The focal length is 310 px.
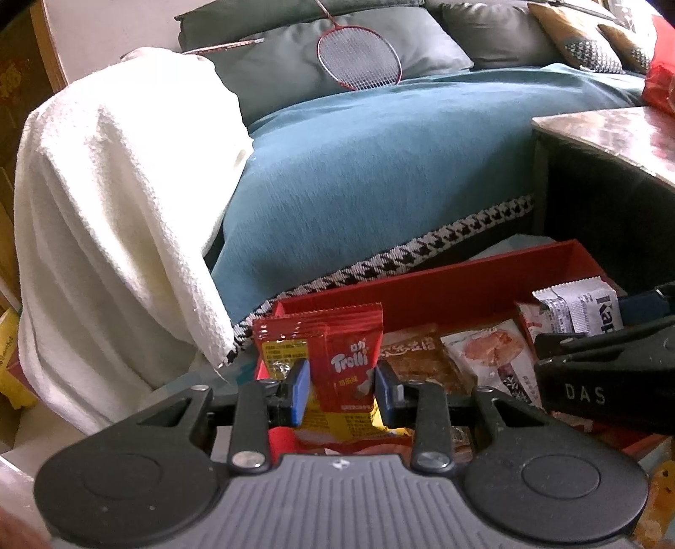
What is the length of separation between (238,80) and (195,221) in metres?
0.582

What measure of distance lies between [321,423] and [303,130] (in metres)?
0.410

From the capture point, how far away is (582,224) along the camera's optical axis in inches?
10.44

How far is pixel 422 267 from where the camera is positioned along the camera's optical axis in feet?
0.923

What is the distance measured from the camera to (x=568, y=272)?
0.234 meters

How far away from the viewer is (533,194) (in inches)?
12.06

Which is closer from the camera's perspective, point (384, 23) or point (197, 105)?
point (197, 105)

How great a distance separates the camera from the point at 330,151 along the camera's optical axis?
27.7 cm

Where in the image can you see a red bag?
(662, 85)

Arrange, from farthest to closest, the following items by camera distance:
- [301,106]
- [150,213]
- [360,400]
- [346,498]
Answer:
[301,106]
[150,213]
[360,400]
[346,498]

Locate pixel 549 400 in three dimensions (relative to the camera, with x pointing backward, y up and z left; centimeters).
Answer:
(-9.5, -4.1, -8.0)

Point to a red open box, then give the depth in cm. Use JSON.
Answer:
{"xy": [443, 287], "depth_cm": 25.6}

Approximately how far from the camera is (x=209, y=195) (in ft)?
0.918

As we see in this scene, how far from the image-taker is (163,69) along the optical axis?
266 mm

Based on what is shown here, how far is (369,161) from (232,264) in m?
0.149

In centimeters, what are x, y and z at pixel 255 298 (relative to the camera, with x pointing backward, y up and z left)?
(-26.9, -0.5, 7.5)

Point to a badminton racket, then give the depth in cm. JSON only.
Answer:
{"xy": [359, 59], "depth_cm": 62.3}

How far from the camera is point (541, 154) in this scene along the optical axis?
272 mm

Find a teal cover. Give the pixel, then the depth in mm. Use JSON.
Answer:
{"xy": [380, 169], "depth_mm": 257}

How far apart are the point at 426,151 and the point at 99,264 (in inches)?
12.10

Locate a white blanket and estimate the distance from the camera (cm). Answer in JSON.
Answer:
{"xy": [118, 190], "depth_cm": 18.9}

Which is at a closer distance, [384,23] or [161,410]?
[161,410]
